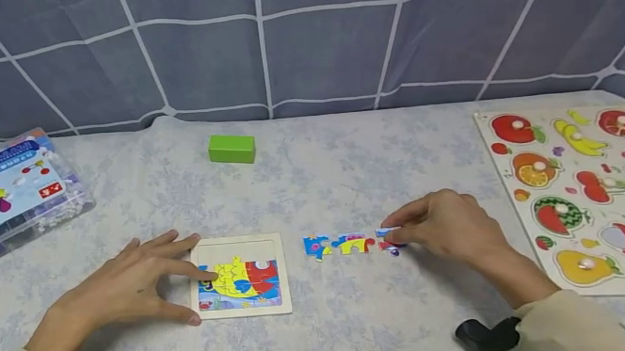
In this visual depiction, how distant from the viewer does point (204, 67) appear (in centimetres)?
59.0

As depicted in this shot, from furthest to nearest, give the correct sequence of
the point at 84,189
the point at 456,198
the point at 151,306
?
the point at 84,189 → the point at 456,198 → the point at 151,306

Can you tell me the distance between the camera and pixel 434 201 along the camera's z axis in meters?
0.49

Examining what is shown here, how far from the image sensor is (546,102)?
705 mm

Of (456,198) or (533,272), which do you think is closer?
(533,272)

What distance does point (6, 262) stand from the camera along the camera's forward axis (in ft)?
1.57

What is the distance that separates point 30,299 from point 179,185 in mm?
239

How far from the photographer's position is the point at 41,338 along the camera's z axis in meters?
0.35

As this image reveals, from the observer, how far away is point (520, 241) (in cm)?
55.2

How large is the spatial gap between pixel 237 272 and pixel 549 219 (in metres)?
0.36

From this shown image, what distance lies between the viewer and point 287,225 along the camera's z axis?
0.55 meters

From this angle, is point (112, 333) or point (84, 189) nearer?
point (112, 333)

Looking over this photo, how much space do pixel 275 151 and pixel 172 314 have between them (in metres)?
0.29

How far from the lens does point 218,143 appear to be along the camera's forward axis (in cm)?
59.6

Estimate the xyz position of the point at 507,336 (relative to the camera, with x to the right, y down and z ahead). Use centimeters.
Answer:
(16.3, 15.3, 41.3)

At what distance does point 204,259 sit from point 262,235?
0.08m

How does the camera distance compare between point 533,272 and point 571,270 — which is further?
point 571,270

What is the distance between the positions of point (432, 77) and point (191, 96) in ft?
1.11

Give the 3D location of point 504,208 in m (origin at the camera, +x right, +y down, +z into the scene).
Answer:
(0.221, 0.045, 0.584)

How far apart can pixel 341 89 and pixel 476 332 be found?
38.8 cm

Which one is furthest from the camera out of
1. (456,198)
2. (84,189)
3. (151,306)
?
(84,189)

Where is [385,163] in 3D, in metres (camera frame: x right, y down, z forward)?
(0.093, -0.016, 0.623)

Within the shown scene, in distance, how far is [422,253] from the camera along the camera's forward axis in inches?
21.07
